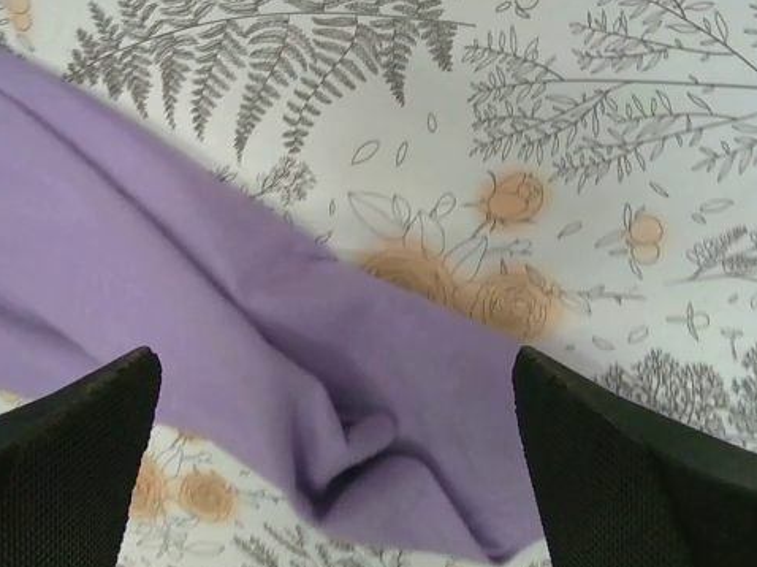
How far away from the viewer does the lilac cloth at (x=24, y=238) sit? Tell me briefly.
277 mm or so.

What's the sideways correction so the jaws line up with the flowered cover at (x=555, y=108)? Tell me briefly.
Probably 73 mm to the right.

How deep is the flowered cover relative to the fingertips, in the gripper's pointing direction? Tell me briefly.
Close to 95 mm.

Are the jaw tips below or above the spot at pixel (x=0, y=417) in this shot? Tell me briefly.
In the shot, the jaw tips are above the spot at pixel (x=0, y=417).

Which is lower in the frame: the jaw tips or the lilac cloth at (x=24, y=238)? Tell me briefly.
The jaw tips are lower in the frame.

